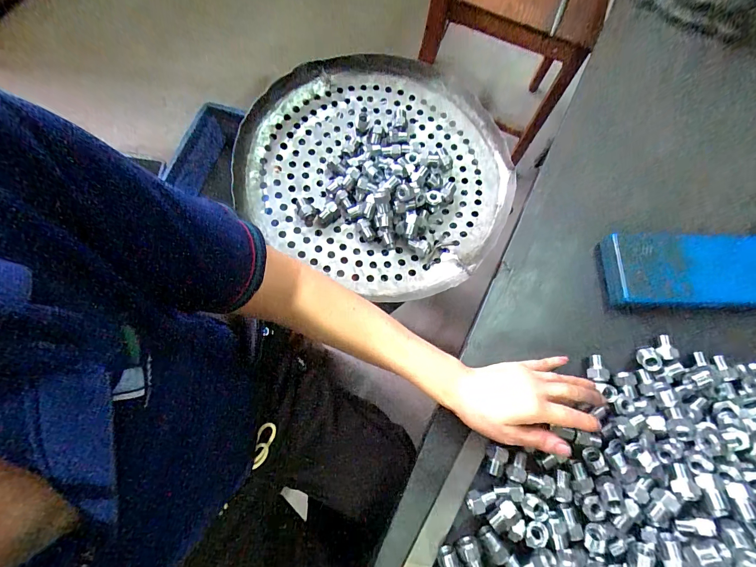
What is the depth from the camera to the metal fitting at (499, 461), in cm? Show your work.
Opposite edges: (497, 445), (497, 478)
Physical span parallel to the image plane ~ 3.4 cm
Span in the image = 478 - 445 = 33 px
Focal length ~ 360 px
Depth = focal length * physical span / span in the image = 360 * 3.4 / 33 = 37.1 cm
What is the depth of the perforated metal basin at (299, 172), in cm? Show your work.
Opposite edges: (231, 179), (516, 179)
Physical span parallel to the image plane ~ 41.4 cm
Span in the image = 516 - 231 = 285 px
Depth = focal length * physical span / span in the image = 360 * 41.4 / 285 = 52.3 cm
